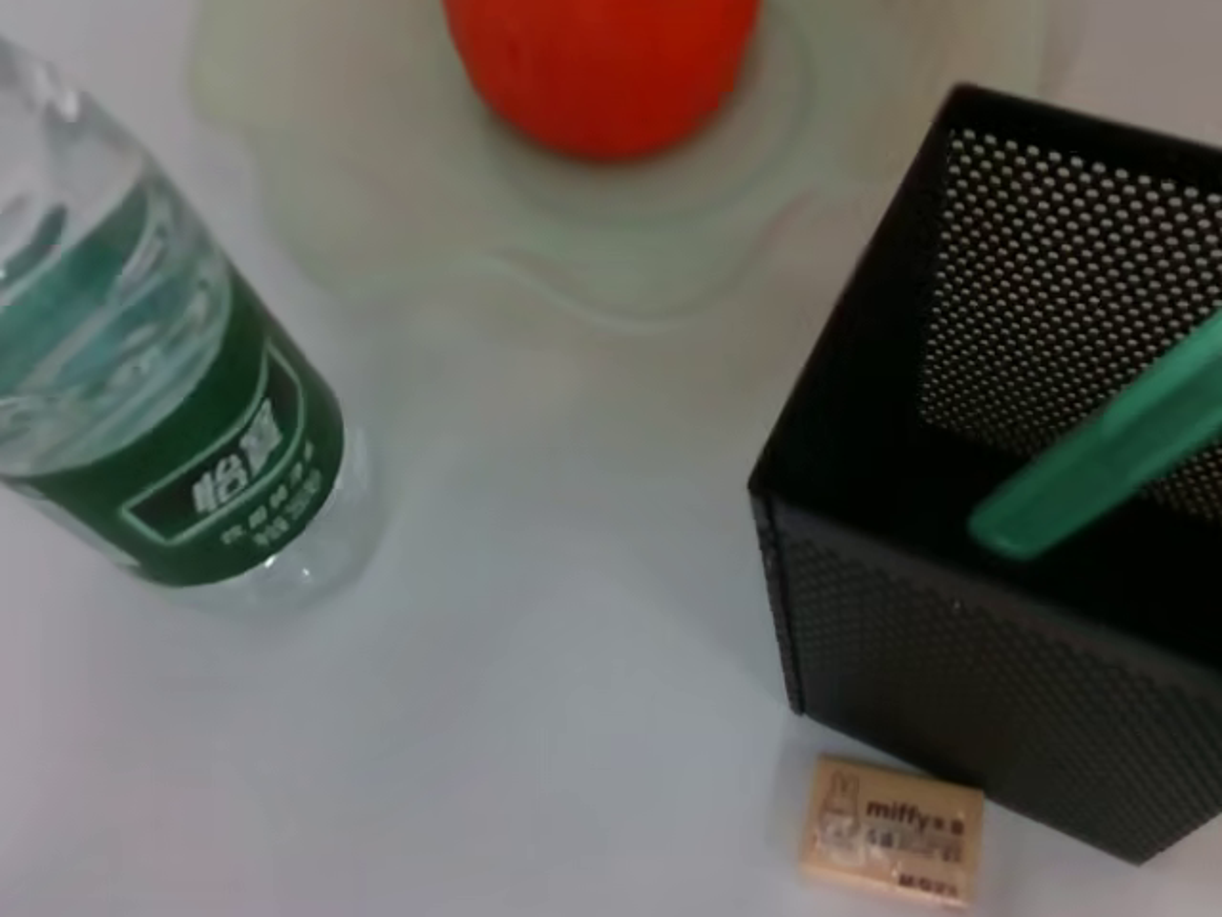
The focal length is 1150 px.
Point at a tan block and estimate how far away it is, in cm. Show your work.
Location: (896, 831)
Endpoints: (809, 812), (980, 852)
Size in pixels = √((980 - 809)² + (852 - 812)²) = 176 px
Physical size ≈ 3.1 cm
Distance from the camera = focal length · physical size / size in pixels = 1150 · 3.1 / 176 = 20.3 cm
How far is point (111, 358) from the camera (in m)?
0.19
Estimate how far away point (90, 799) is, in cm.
26.0
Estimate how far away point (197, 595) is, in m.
0.25
